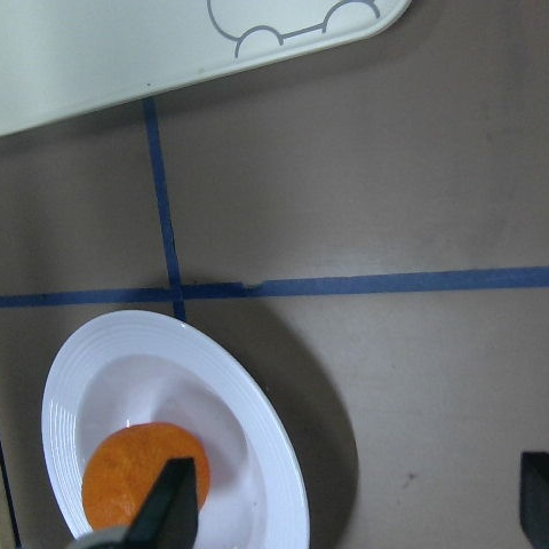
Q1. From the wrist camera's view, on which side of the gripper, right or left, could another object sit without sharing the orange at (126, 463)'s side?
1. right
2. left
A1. 1. right

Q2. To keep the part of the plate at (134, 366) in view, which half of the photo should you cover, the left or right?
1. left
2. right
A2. 2. right

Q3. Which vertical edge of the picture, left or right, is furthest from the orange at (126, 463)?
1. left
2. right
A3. 2. right

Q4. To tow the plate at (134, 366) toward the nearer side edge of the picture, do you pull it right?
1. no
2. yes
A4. 1. no

